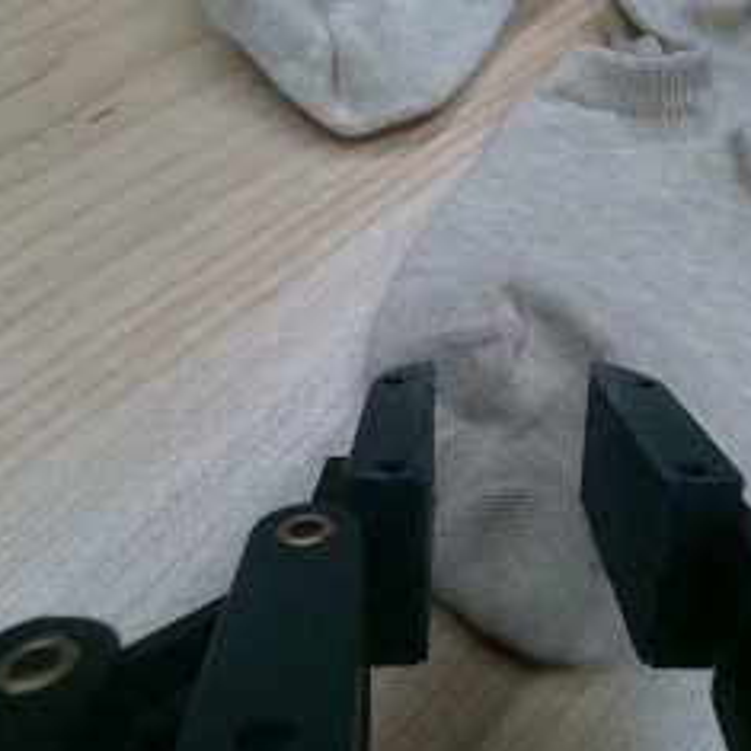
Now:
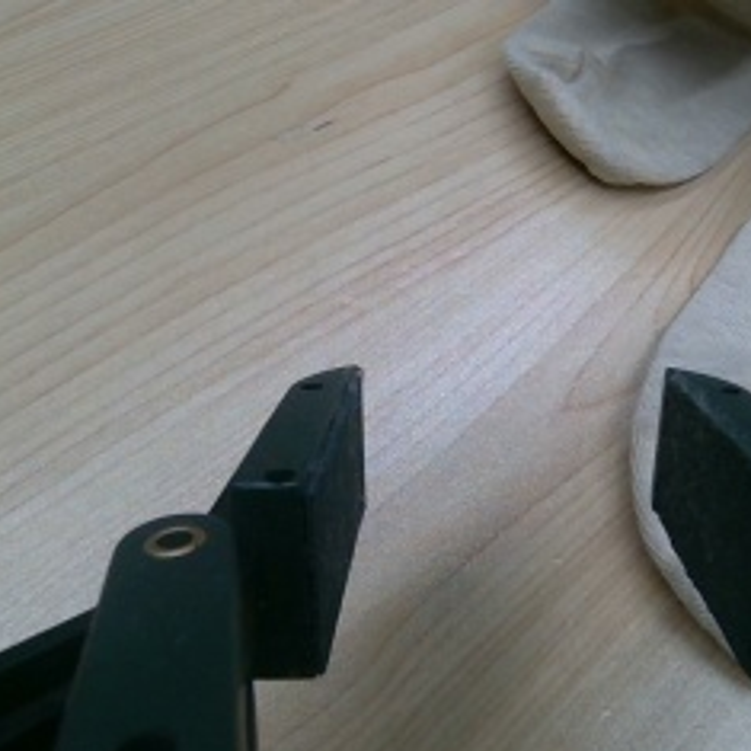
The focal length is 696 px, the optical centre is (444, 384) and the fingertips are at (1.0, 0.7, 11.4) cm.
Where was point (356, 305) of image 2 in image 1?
[128, 371]
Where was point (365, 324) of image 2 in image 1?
[140, 399]
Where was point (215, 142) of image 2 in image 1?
out of view
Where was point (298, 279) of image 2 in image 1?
[52, 340]
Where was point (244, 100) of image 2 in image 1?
out of view
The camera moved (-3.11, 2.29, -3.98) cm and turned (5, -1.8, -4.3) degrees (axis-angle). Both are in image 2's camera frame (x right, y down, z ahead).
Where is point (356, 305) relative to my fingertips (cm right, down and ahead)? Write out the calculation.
Match in image 1: (128, 371)
Lens distortion: small
With the camera's turn undone = (128, 371) rotated by (-5, 1.8, 4.3) degrees = (153, 409)
Shift in x = 153 - 356 = -203 px
Pixels from centre = 153 - 444 = -291 px
Depth = (focal length * move right - pixels from centre * move ahead) / shift = (696 * (-3.11) - (-291) * (-3.98)) / (-203) = (-2164.56 - 1158.18) / (-203) = -3322.74 / (-203) = 16.4 cm
Right of the camera = (x - centre x) * depth / focal length = (356 - 444) * 16.4 / 696 = -2.1 cm
Down from the camera = (y - centre y) * depth / focal length = (305 - 384) * 16.4 / 696 = -1.9 cm
From the fingertips = (right, down, depth) - fingertips = (-2.1, -1.9, 16.4) - (1.0, 0.7, 11.4) = (-3.1, -2.6, 5.0) cm
If I closed now, would that point be between the fingertips? no
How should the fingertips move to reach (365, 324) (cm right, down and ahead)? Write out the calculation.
Match in image 1: (140, 399)
Lens distortion: small
With the camera's turn undone = (140, 399) rotated by (-5, 1.8, 4.3) degrees = (162, 437)
Shift in x = 162 - 365 = -203 px
Pixels from centre = 162 - 444 = -282 px
Depth = (focal length * move right - pixels from centre * move ahead) / shift = (696 * (-3.11) - (-282) * (-3.98)) / (-203) = (-2164.56 - 1122.36) / (-203) = -3286.92 / (-203) = 16.2 cm
Right of the camera = (x - centre x) * depth / focal length = (365 - 444) * 16.2 / 696 = -1.8 cm
Down from the camera = (y - centre y) * depth / focal length = (324 - 384) * 16.2 / 696 = -1.4 cm
From the fingertips = (right, down, depth) - fingertips = (-1.8, -1.4, 16.2) - (1.0, 0.7, 11.4) = (-2.8, -2.1, 4.8) cm
If I closed now, would that point be between the fingertips? no
